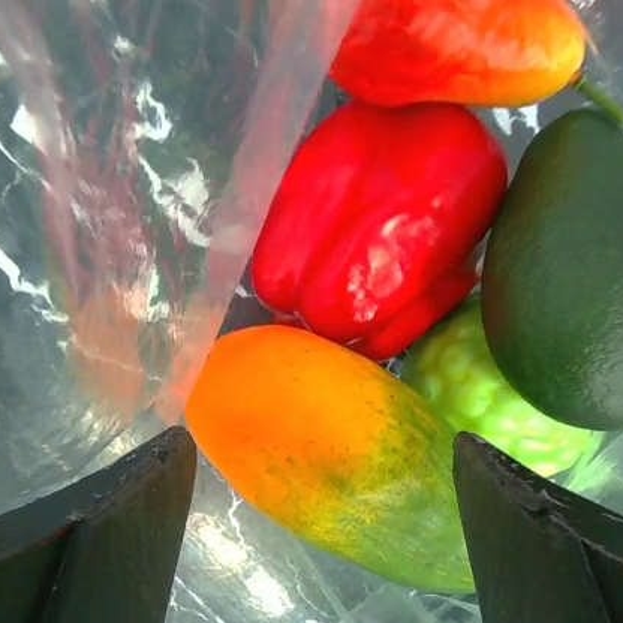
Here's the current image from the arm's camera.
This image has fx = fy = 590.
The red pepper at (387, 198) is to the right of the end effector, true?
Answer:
Yes.
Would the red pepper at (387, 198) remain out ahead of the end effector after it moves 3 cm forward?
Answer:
Yes.
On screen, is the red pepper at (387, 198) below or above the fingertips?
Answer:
Above.
